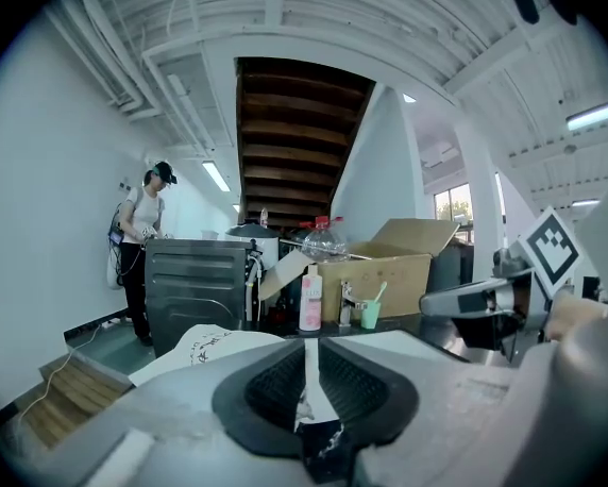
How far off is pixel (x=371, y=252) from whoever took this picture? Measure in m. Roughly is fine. 1.03 m
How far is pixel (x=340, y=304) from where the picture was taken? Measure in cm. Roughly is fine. 53 cm
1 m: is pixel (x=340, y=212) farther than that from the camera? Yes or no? yes
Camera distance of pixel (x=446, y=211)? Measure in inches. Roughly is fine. 158 in
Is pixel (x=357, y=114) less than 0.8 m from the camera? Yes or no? no
